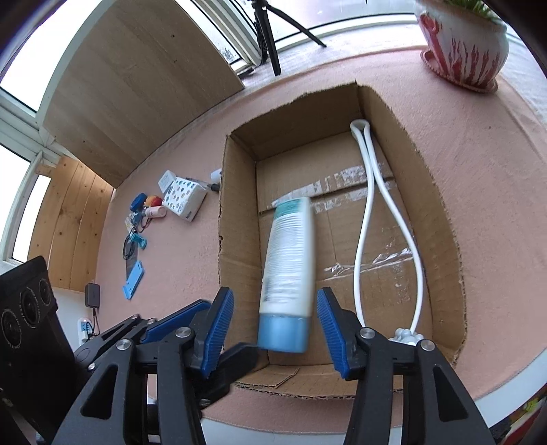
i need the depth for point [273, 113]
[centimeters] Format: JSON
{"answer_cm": 19.9}
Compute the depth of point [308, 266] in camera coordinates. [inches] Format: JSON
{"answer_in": 6.7}
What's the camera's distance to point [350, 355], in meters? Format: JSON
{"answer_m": 0.067}
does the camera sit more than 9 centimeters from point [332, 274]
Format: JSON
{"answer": true}
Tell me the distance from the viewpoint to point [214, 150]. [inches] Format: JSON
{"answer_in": 12.8}
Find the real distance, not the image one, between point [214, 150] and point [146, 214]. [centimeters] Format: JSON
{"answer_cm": 17.2}
